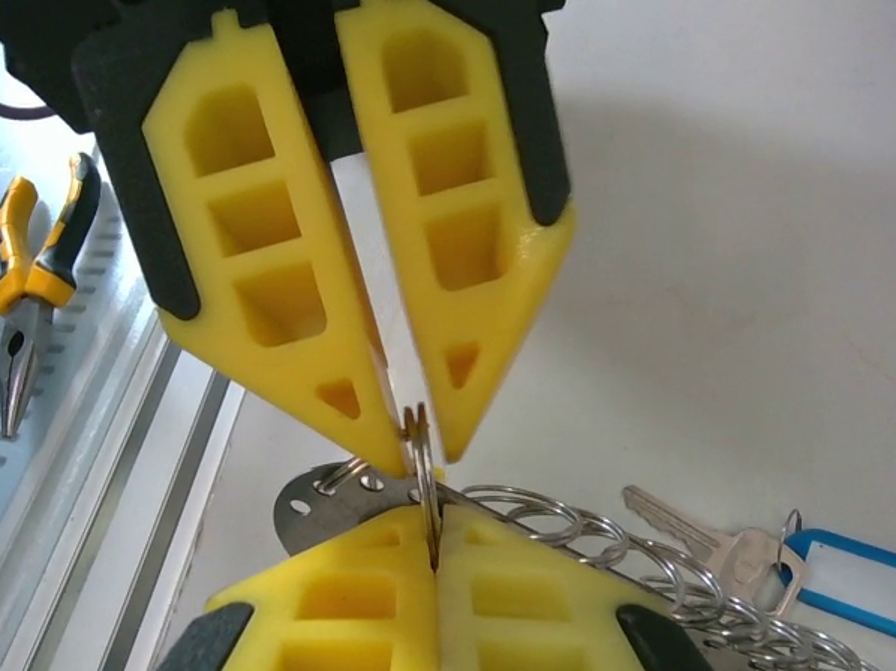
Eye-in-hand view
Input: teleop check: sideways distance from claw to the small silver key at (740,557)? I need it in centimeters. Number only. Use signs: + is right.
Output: 9.1
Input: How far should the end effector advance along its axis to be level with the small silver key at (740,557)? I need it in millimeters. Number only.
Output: 57
